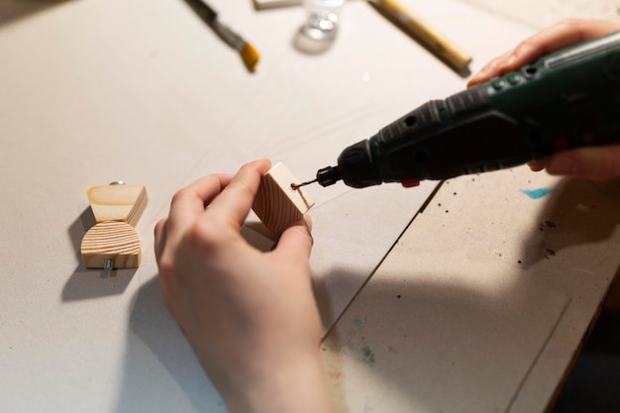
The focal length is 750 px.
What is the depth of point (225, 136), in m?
0.606
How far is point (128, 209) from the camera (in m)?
0.545
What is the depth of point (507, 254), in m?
0.532
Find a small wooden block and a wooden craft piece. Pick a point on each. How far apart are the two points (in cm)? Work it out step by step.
Small wooden block: pixel (280, 199), depth: about 51.4 cm
Wooden craft piece: pixel (114, 227), depth: about 53.9 cm
Offset across the image: about 12.2 cm
Depth offset = 53.9 - 51.4 = 2.5 cm
Total distance = sqrt(offset across the image^2 + depth offset^2) = sqrt(12.2^2 + 2.5^2) = 12.5 cm
